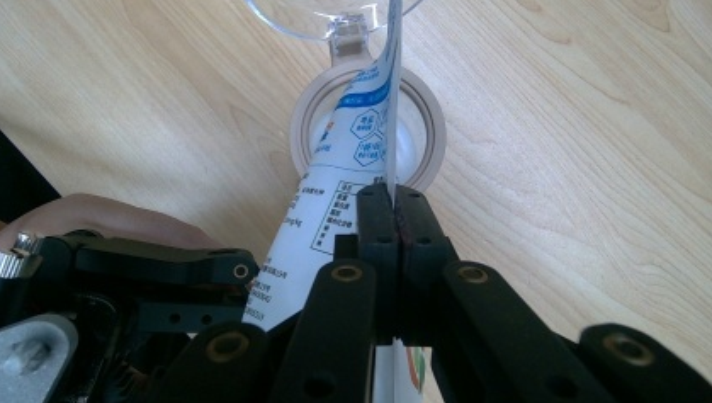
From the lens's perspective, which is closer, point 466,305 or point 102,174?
point 466,305

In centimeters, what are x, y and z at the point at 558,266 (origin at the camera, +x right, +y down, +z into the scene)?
(15.2, 4.9, 27.7)

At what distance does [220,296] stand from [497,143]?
232mm

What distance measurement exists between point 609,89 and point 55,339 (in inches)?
13.65

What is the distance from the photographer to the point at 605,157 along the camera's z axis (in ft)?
0.91

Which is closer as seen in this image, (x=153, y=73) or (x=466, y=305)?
(x=466, y=305)

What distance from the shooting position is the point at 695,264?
278 mm

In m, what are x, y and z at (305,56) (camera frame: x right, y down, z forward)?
(-0.038, -0.109, 0.278)

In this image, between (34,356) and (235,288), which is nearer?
(34,356)

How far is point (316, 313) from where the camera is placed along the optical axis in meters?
0.06

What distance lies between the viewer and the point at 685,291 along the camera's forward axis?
10.92 inches

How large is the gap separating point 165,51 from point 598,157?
0.34m

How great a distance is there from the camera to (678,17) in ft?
0.92

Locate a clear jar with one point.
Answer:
(427, 107)

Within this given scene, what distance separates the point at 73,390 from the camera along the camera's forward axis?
9.2cm

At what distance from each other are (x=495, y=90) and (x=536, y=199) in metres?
0.09

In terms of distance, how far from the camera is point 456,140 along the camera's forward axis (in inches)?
10.94

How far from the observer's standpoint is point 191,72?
0.910 ft
